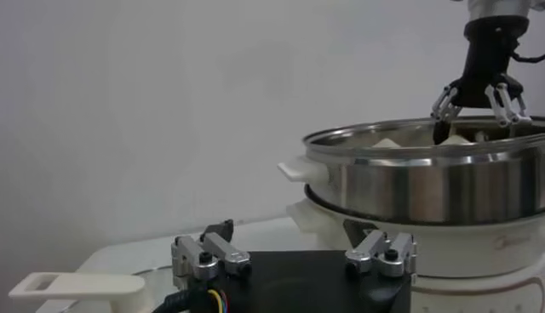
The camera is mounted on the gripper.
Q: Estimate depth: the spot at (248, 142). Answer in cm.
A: Approximately 65 centimeters.
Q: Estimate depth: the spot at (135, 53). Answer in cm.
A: Approximately 58 centimeters.
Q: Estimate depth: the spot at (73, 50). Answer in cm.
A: Approximately 56 centimeters.
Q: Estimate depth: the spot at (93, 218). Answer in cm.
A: Approximately 63 centimeters.
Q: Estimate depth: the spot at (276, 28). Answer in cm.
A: Approximately 61 centimeters.
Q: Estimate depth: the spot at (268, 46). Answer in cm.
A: Approximately 61 centimeters.
